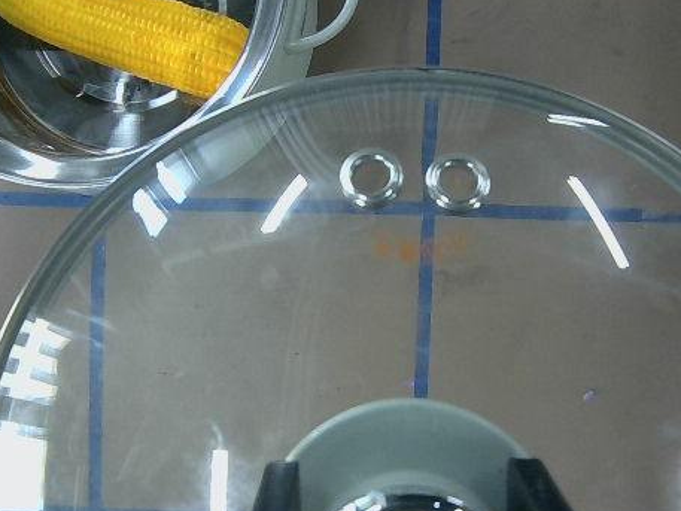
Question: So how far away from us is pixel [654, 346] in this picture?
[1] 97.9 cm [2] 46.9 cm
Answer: [2]

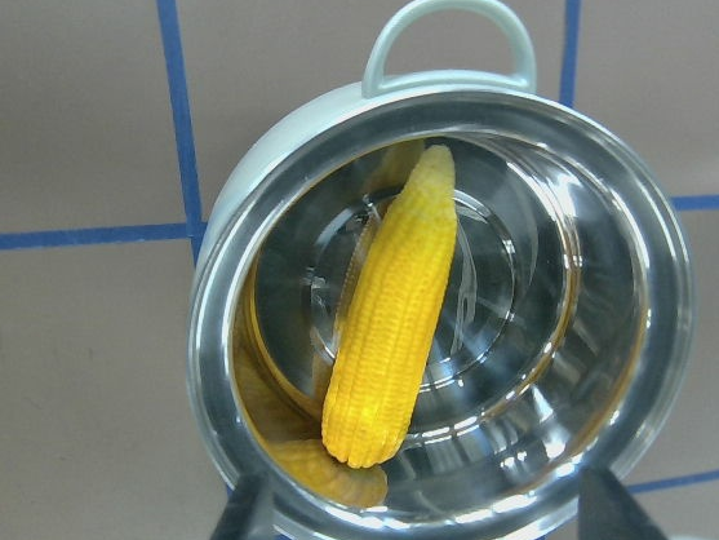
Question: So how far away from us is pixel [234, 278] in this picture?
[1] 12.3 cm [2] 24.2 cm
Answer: [2]

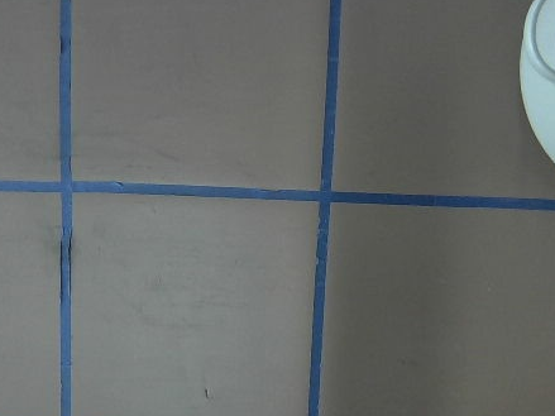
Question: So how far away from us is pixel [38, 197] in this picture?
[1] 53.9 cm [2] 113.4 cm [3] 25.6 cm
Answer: [1]

